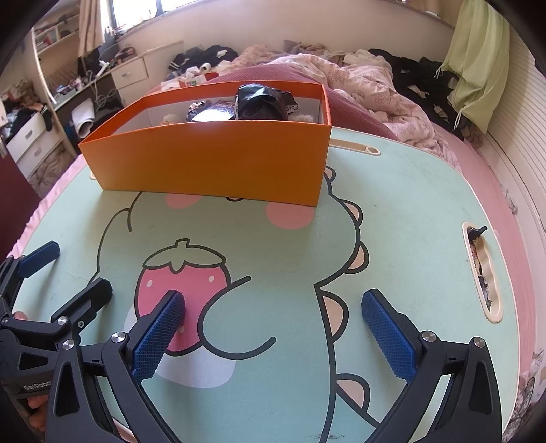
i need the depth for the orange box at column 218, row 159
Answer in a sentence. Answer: The estimated depth of the orange box at column 218, row 159 from the camera is 5.4 inches.
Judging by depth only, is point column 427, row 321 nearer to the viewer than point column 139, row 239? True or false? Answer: true
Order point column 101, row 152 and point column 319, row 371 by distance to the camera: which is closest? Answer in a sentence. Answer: In this photo, of point column 101, row 152 and point column 319, row 371, the one closer to the camera is point column 319, row 371.
